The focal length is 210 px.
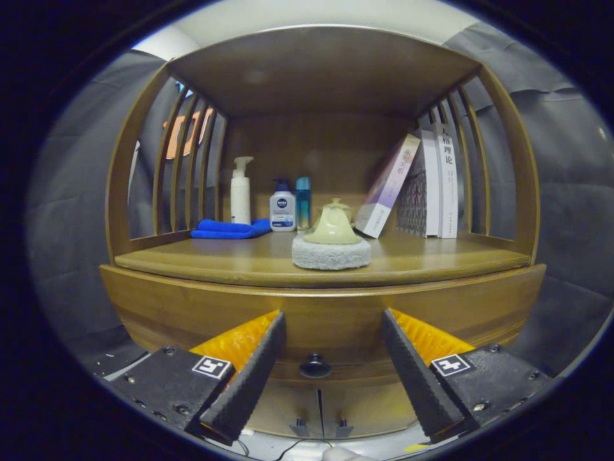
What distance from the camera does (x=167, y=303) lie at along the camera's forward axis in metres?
0.149

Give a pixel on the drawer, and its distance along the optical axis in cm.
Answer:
[325,316], 13.9 cm

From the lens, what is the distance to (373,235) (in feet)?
1.119

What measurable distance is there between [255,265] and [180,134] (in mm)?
343

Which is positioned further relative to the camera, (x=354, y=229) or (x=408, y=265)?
(x=354, y=229)

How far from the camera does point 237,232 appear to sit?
0.369 metres

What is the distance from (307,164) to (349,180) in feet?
0.374

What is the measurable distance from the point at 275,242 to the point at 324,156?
0.963 feet

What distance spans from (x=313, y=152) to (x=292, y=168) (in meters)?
0.070

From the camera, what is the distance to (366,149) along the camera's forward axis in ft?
1.541

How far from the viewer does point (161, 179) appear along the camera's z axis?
267 millimetres

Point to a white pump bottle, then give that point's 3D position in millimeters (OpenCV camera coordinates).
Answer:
(240, 191), at (-149, -99, 430)

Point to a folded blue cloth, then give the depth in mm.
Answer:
(230, 228), 373 mm

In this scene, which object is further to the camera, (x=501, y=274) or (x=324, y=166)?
(x=324, y=166)

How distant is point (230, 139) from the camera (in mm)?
492

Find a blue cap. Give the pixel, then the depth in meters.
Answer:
(283, 184), 0.465 meters

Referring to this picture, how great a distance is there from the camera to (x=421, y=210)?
1.137 feet

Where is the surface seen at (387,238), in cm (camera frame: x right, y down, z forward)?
(13.8, 1.6, 33.8)

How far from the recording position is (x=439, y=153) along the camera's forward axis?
0.989ft

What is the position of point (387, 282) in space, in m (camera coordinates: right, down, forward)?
(0.062, 0.046, 0.148)

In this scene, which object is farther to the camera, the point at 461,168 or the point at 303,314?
the point at 461,168

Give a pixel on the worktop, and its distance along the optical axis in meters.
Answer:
[222,261], 0.197 meters
